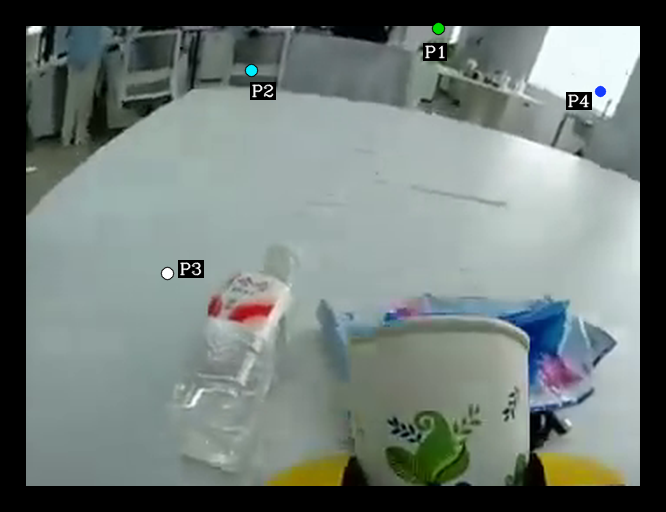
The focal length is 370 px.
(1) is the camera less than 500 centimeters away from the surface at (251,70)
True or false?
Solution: True
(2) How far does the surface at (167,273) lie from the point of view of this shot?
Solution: 32.2 centimeters
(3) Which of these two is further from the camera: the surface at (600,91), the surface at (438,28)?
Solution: The surface at (438,28)
